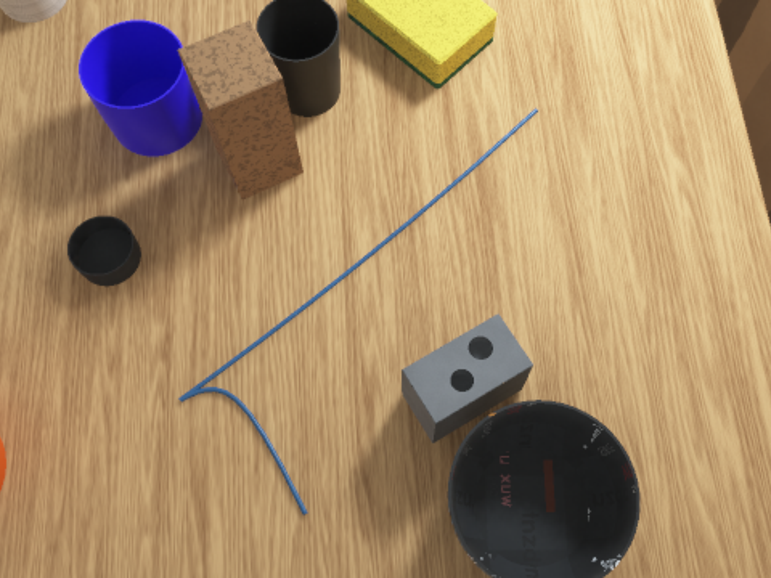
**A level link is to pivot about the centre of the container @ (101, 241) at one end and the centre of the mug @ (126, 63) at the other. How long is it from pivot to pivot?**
About 12 centimetres

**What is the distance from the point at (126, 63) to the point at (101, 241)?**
About 14 centimetres

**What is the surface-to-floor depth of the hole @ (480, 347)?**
About 1 centimetre

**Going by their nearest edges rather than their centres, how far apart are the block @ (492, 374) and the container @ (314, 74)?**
About 22 centimetres

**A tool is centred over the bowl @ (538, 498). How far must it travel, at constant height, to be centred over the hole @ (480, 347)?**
About 10 centimetres

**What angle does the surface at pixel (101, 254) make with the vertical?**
About 90 degrees

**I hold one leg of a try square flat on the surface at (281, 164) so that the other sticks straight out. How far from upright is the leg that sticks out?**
About 90 degrees

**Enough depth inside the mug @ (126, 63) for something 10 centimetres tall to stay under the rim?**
No

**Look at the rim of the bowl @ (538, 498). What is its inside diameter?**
About 11 centimetres

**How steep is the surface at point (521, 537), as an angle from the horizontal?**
About 0 degrees

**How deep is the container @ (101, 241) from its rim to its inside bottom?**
About 2 centimetres

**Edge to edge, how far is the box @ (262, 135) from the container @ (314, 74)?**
About 1 centimetre

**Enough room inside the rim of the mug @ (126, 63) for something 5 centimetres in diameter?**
Yes

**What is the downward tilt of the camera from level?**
About 69 degrees

